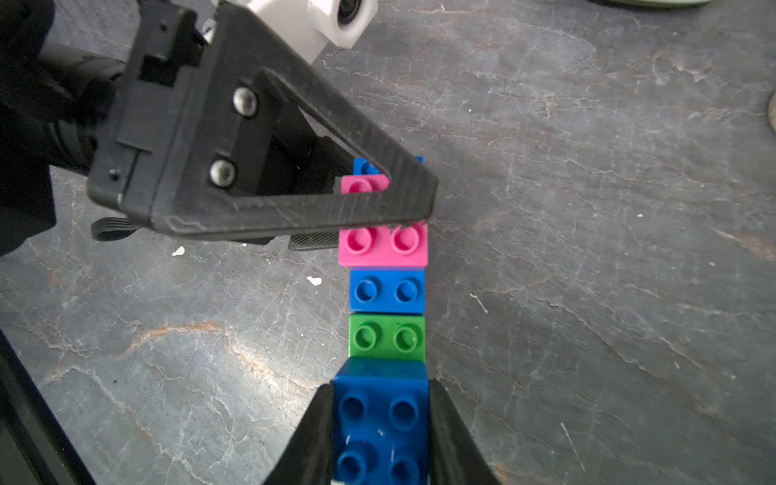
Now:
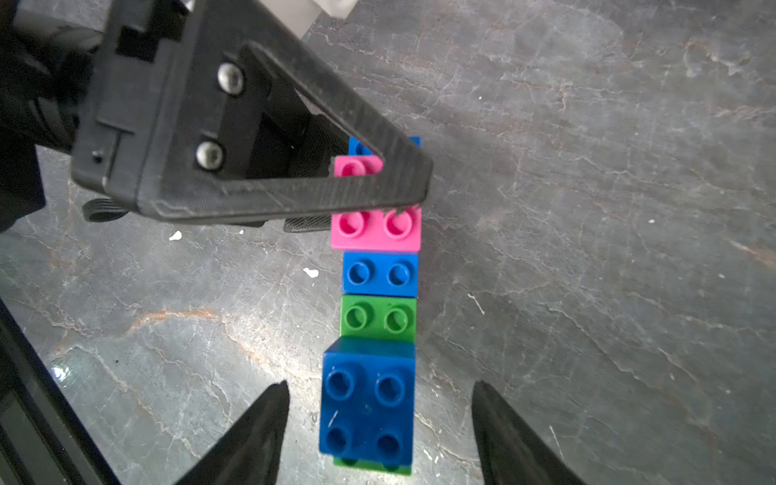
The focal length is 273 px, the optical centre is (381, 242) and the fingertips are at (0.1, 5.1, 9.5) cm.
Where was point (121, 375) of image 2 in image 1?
[119, 395]
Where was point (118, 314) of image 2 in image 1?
[118, 332]
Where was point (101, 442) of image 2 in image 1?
[95, 469]
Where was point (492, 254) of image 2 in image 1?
[491, 253]
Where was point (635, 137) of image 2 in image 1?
[617, 139]
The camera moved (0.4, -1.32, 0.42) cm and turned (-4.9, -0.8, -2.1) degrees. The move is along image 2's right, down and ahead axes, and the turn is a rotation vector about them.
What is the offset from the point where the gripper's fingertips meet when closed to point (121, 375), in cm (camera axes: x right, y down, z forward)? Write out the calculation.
In image 1: (119, 395)
Lens distortion: small
With the camera's turn undone = (119, 395) rotated by (4.9, 0.8, 2.1) degrees = (132, 355)
Disparity in y = 355 - 375 = -20 px
Pixels from centre = 355 - 242 = 113 px
Depth = (focal length × move down - pixels from centre × move ahead) / disparity = (273 × (-1.32) - 113 × 0.42) / (-20) = (-360.36 - 47.46) / (-20) = -407.82 / (-20) = 20.4 cm
Right of the camera ≈ -19.5 cm
Down from the camera ≈ 9.3 cm
Offset = (right, down, depth) - fingertips = (-19.5, 9.3, 20.4) - (0.1, 5.1, 9.5) = (-19.6, 4.2, 10.9) cm
Would the fingertips close on that exact spot? no
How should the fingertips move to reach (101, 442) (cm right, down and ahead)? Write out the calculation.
In image 1: (95, 469)
Lens distortion: small
With the camera's turn undone = (95, 469) rotated by (4.9, 0.8, 2.1) degrees = (113, 420)
Disparity in y = 420 - 442 = -22 px
Pixels from centre = 420 - 242 = 178 px
Depth = (focal length × move down - pixels from centre × move ahead) / disparity = (273 × (-1.32) - 178 × 0.42) / (-22) = (-360.36 - 74.76) / (-22) = -435.12 / (-22) = 19.8 cm
Right of the camera ≈ -20.4 cm
Down from the camera ≈ 13.7 cm
Offset = (right, down, depth) - fingertips = (-20.4, 13.7, 19.8) - (0.1, 5.1, 9.5) = (-20.5, 8.6, 10.3) cm
Would the fingertips close on that exact spot? no
